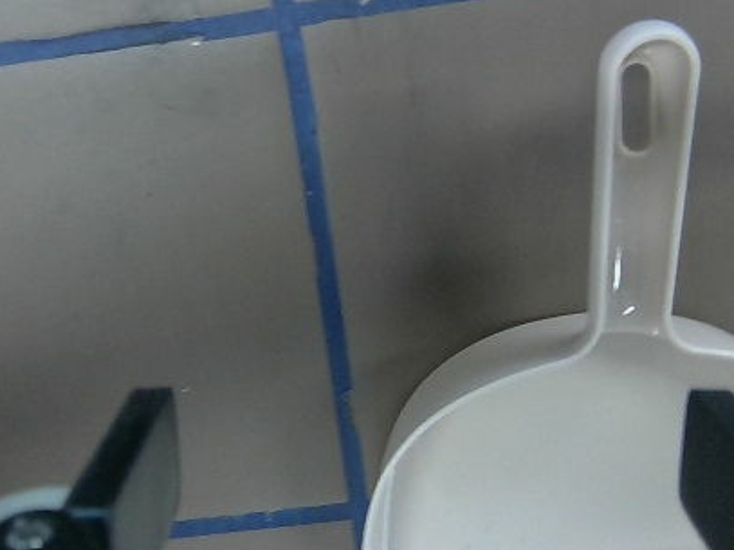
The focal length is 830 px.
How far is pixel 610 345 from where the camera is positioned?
0.377m

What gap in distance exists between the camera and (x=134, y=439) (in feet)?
0.417

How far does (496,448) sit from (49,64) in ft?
0.865

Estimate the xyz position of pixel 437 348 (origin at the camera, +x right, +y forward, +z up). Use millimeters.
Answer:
(32, 385, -34)

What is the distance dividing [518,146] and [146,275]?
0.174 meters

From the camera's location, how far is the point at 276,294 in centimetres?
37.7

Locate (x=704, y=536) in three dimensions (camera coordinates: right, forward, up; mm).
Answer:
(55, 140, -43)

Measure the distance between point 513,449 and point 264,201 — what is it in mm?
162

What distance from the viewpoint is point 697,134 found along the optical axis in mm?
351

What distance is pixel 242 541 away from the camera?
0.417m

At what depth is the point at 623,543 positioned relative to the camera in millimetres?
405

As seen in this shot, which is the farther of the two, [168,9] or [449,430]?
[449,430]

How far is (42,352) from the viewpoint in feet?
1.274

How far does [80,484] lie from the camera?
0.379ft

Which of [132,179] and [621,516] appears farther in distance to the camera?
[621,516]

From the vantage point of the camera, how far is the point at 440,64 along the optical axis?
346 millimetres

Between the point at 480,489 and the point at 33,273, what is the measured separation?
0.230 meters

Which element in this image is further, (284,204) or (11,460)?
(11,460)

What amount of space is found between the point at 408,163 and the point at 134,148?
12.0 centimetres

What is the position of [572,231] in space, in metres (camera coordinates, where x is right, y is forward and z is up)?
(0.090, 0.367, 0.019)

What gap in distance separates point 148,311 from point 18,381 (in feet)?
0.236
